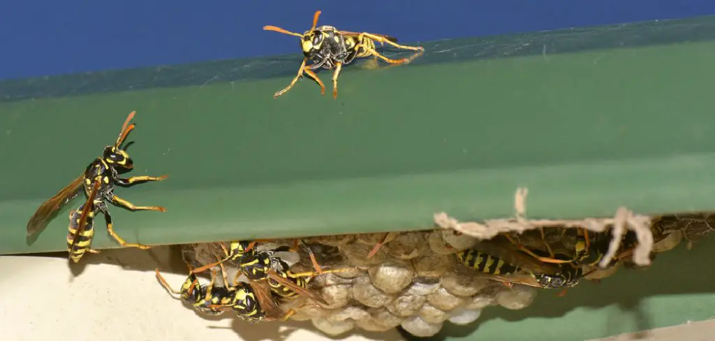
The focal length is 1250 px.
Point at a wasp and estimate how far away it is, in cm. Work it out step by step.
Pixel: (336, 51)
Edges: (264, 29), (423, 48)
Apparent size = sqrt((423 - 264)^2 + (48 - 29)^2) = 160 px
Actual size: about 2.0 cm
Depth = focal length * actual size / apparent size = 1250 * 2.0 / 160 = 15.6 cm
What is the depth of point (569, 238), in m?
0.16
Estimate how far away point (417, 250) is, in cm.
15.5
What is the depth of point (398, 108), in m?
0.14
